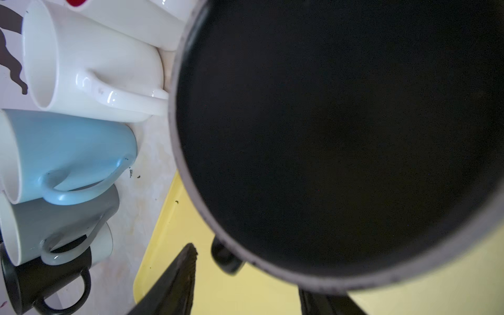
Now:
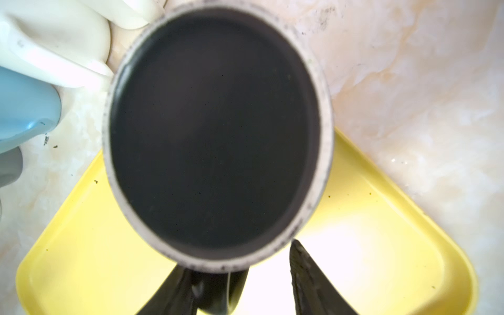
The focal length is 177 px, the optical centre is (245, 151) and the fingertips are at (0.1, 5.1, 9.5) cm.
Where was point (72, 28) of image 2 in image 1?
[132, 64]
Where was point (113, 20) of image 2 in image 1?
[160, 46]
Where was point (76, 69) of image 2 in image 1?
[143, 100]
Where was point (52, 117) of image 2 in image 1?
[131, 152]
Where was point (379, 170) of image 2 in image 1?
out of view
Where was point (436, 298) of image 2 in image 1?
out of view
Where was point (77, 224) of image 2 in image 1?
[169, 243]
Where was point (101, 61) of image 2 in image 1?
[160, 88]
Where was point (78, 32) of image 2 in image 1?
[137, 66]
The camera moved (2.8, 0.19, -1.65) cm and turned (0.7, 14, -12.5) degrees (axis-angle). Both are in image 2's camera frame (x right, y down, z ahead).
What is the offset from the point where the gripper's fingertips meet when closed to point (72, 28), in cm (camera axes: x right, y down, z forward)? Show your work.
Match in image 1: (132, 64)
Lens distortion: small
Without the rotation = (132, 64) rotated by (-0.7, -14, 12.5) degrees = (88, 17)
Disparity in x = 88 - 72 = 16 px
Pixels from centre = 88 - 245 = -157 px
Depth = (focal length · move right - pixels from centre · move ahead) / disparity = (177 · 2.8 - (-157) · (-1.65)) / 16 = (495.6 - 259.05) / 16 = 236.55 / 16 = 14.8 cm
Right of the camera ≈ -14.6 cm
Down from the camera ≈ -9.7 cm
Offset = (right, down, depth) - fingertips = (-14.6, -9.7, 14.8) - (0.1, 5.1, 9.5) = (-14.7, -14.8, 5.3) cm
Would closing now pinch that exact spot? no
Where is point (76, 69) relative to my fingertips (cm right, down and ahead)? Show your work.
Match in image 1: (143, 100)
Lens distortion: small
Without the rotation = (143, 100) rotated by (-0.7, -14, 12.5) degrees = (93, 63)
Disparity in x = 93 - 76 = 17 px
Pixels from centre = 93 - 245 = -152 px
Depth = (focal length · move right - pixels from centre · move ahead) / disparity = (177 · 2.8 - (-152) · (-1.65)) / 17 = (495.6 - 250.8) / 17 = 244.8 / 17 = 14.4 cm
Right of the camera ≈ -13.9 cm
Down from the camera ≈ -6.2 cm
Offset = (right, down, depth) - fingertips = (-13.9, -6.2, 14.4) - (0.1, 5.1, 9.5) = (-14.0, -11.3, 4.9) cm
Would closing now pinch that exact spot? no
